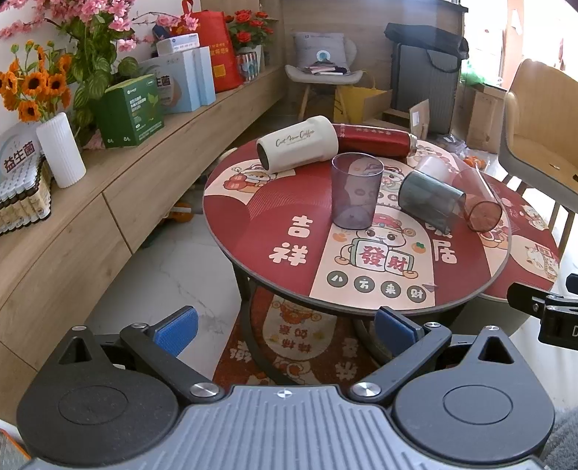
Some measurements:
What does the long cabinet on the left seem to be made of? It seems to be made of wood or a wood-look material.
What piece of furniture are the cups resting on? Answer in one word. Table
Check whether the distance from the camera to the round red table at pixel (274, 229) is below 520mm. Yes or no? Yes.
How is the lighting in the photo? Bright, with strong light at the upper right
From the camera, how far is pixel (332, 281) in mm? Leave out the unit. 311
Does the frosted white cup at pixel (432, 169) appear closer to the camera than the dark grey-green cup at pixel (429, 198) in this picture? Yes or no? No.
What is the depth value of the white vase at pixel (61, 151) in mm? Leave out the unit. 499
